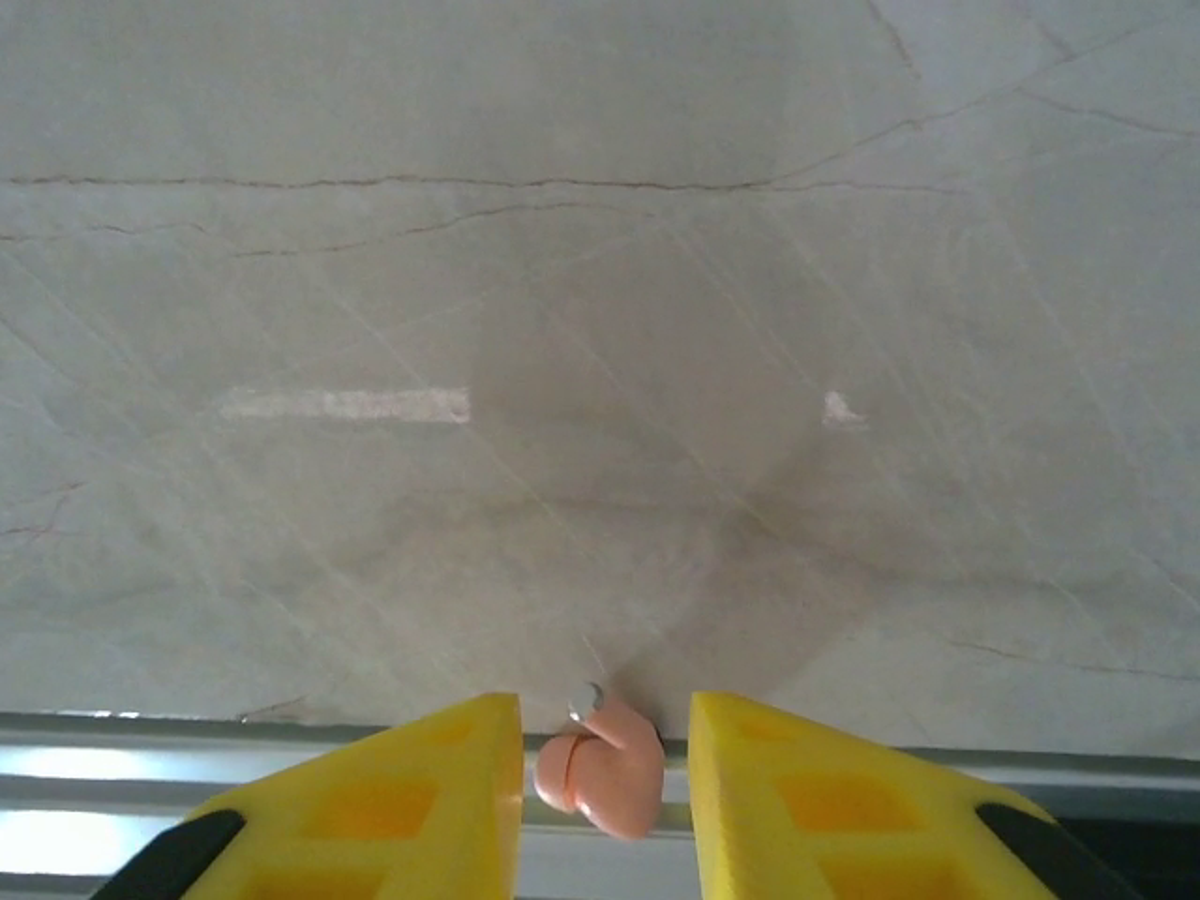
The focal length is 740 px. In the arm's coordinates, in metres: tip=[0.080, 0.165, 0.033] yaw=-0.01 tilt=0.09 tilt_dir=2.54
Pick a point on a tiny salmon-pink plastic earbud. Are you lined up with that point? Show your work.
Tiny salmon-pink plastic earbud: at (602, 773)
Spot straight below the gripper: (613, 607)
Offset right in the image ≈ -0.002 m
Offset up in the image ≈ -0.028 m
Image right, in the arm's axes = (cos(yaw), sin(yaw)) = (cos(-0.01), sin(-0.01)) = (1.000, -0.010)
Image up, in the arm's axes = (-sin(yaw), cos(yaw)) = (0.010, 1.000)
Move = offset right · image right + offset up · image up = -0.002 · (1.000, -0.010) + (-0.028) · (0.010, 1.000) = (-0.002, -0.028) m
Goal = tip + move = (0.080, 0.165) + (-0.002, -0.028) = (0.078, 0.137) m
Distance to move = √((-0.002)² + (-0.028)²) = 0.028 m
Lined up (within 0.02 m)? 0.028 ≥ 0.02, so no
